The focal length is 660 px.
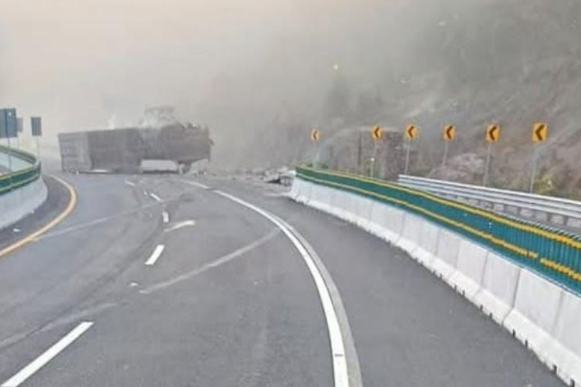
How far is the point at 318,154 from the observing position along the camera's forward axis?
174 feet

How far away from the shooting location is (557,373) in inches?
250

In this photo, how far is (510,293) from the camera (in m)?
8.23

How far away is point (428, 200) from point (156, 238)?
660 centimetres

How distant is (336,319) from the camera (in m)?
8.38

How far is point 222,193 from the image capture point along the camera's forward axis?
3051 cm

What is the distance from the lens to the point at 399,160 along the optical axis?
137 feet

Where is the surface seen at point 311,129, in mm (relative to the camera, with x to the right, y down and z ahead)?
(1961, -5907, 60256)

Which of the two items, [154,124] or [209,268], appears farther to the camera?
[154,124]

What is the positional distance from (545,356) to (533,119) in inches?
1319

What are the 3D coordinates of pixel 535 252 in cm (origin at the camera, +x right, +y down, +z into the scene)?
(282, 68, 753)

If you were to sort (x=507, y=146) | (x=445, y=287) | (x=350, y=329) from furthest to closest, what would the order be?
(x=507, y=146)
(x=445, y=287)
(x=350, y=329)

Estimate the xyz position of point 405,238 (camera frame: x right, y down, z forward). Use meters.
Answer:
(2.58, 1.02, 14.70)

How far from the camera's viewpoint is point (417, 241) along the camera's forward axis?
13.7 meters

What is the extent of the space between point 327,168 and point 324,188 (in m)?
22.4

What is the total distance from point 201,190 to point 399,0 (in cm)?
4488

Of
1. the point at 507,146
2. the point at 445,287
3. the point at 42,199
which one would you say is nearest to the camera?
the point at 445,287

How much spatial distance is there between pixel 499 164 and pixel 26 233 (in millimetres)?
26685

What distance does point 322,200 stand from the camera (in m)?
23.9

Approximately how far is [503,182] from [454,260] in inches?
959

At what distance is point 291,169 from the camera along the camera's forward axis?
50.3 metres

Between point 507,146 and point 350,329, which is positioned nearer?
point 350,329
